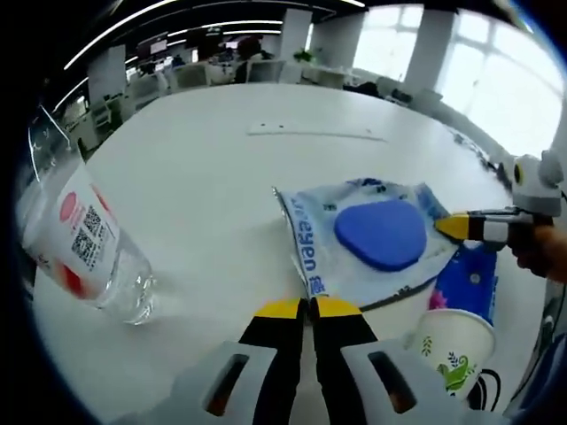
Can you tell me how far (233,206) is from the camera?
176mm

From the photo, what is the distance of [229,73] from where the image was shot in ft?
4.787

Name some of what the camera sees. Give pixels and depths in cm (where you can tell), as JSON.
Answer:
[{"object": "blue packet", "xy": [470, 282]}, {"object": "paper cup", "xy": [454, 343]}, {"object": "wipes pack", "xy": [372, 239], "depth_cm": 15.5}, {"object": "clear water bottle", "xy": [84, 243]}, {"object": "white worktop", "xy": [221, 178], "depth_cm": 20.2}]

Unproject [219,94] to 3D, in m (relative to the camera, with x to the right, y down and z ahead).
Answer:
(-0.280, -0.422, 0.492)

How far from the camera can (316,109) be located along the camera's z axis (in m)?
0.429

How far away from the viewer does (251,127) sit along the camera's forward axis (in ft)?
0.991

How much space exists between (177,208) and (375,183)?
220 millimetres

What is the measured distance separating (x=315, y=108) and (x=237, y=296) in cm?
47.1

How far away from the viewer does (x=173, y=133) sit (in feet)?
0.913

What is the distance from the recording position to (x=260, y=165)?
226 millimetres

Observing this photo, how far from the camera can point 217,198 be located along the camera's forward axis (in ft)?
0.591

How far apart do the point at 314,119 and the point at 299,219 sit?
30.5 centimetres

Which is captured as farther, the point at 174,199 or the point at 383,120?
the point at 383,120

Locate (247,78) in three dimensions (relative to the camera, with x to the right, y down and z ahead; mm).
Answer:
(-561, -1459, 1497)

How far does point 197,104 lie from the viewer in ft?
1.363

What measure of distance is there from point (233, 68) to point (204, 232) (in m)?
2.173

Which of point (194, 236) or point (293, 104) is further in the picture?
point (293, 104)

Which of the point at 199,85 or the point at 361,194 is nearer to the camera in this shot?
the point at 361,194
